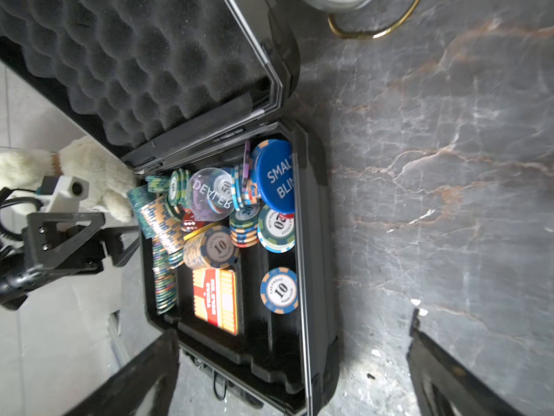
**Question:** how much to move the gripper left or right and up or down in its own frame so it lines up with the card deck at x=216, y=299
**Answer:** Move 97 mm left and 121 mm down.

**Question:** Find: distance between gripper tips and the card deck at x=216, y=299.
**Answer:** 206 mm from the fingertips.

